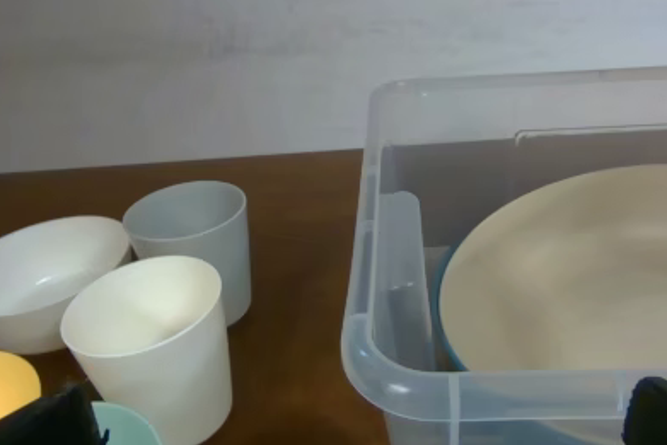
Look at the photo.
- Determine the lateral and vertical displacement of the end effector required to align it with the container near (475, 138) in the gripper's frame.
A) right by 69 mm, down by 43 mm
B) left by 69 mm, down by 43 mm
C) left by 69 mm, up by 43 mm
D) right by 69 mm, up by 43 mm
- A)
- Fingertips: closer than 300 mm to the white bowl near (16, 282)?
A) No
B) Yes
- A)
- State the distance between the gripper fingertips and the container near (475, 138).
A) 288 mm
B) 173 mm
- A)
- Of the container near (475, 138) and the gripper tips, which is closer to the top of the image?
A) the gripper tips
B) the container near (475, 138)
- B)
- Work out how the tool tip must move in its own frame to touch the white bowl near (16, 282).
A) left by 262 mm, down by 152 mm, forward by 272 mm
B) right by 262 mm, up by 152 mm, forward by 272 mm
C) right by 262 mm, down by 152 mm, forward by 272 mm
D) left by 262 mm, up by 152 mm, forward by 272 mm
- A)
